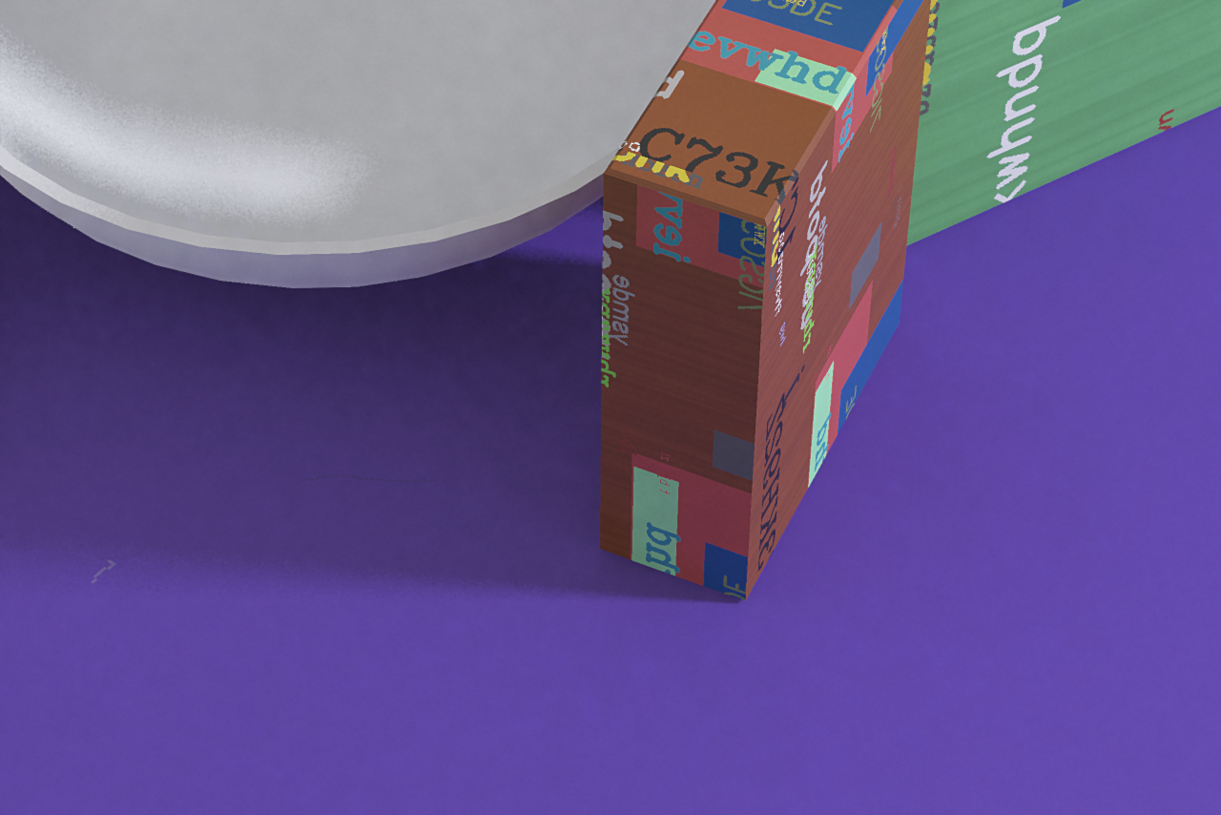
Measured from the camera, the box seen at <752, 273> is 578 millimetres away.
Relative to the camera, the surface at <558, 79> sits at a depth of 719 millimetres.
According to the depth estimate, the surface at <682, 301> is 590 millimetres from the camera.
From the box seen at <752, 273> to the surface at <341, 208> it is 141 millimetres.
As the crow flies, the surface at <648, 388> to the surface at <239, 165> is 130 millimetres.
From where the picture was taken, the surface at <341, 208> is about 697 millimetres away.
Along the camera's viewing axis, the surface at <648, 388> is 610 millimetres out.
